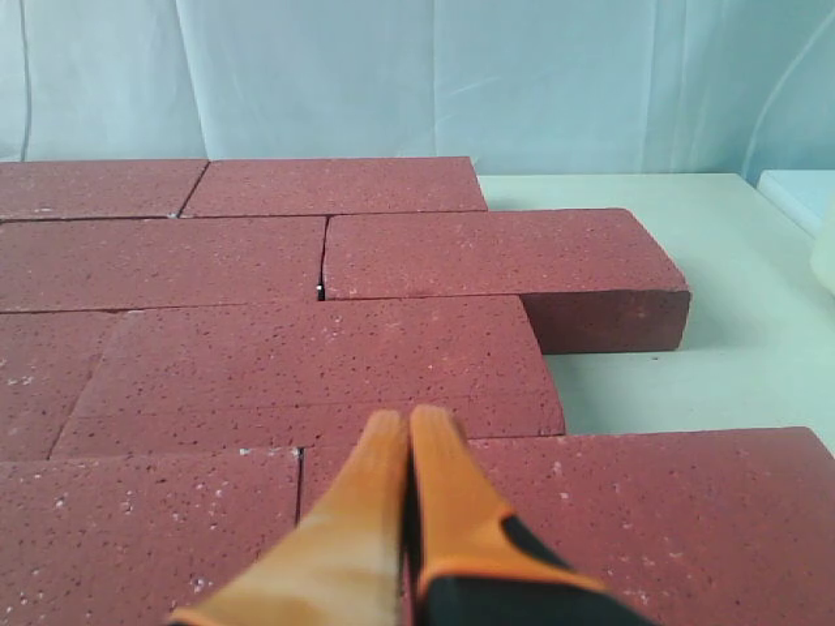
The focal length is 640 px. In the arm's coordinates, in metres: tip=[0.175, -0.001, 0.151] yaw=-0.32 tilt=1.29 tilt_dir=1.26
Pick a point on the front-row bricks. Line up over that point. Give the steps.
Front-row bricks: pixel (652, 510)
Spot straight below the gripper: below the picture
Offset right in the picture ≈ 0.097 m
Offset up in the picture ≈ 0.083 m
Picture right, in the arm's axes = (cos(yaw), sin(yaw)) = (cos(-0.32), sin(-0.32)) = (0.949, -0.315)
Picture up, in the arm's axes = (-sin(yaw), cos(yaw)) = (0.315, 0.949)
Move = offset right × picture right + offset up × picture up = 0.097 × (0.949, -0.315) + 0.083 × (0.315, 0.949) = (0.118, 0.048) m
Goal = tip + move = (0.175, -0.001) + (0.118, 0.048) = (0.293, 0.047) m
Length of the move = √(0.118² + 0.048²) = 0.127 m
Lined up to begin with (within 0.02 m)? 0.127 ≥ 0.02, so no
